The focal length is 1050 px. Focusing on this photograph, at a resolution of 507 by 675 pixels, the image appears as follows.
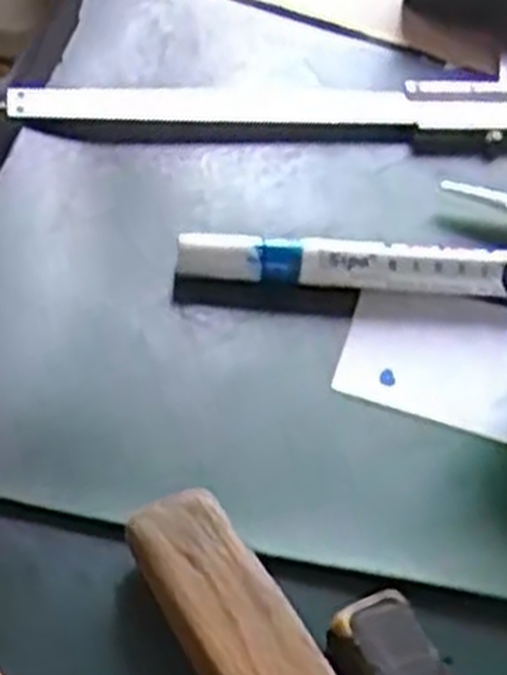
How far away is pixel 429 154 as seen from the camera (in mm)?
432

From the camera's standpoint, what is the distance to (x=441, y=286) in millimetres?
369

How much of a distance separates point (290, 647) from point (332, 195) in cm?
19.6

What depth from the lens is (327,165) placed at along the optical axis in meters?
0.415

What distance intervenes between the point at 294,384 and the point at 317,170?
0.104 m

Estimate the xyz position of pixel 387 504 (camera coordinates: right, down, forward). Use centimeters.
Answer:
(3.9, 5.0, 31.1)

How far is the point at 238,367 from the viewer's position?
347 mm

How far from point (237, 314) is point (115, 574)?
110 mm

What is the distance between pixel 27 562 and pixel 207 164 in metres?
0.178

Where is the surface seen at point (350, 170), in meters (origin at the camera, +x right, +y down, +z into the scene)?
(0.037, -0.063, 0.415)

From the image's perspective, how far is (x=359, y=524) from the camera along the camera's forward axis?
0.307 metres

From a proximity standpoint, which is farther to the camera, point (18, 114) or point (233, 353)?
point (18, 114)

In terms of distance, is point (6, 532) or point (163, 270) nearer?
point (6, 532)

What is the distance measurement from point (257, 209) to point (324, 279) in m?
0.045

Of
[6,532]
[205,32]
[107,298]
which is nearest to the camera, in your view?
[6,532]

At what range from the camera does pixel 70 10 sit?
461mm

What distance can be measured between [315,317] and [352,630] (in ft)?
0.414

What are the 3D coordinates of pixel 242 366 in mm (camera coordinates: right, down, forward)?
(-4, 10, 348)

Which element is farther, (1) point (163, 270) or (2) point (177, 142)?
(2) point (177, 142)

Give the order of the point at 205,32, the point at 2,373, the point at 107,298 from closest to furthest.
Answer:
the point at 2,373 < the point at 107,298 < the point at 205,32

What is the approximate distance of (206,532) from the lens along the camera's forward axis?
10.93 inches

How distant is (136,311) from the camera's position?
0.356m

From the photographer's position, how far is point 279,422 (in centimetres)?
33.5
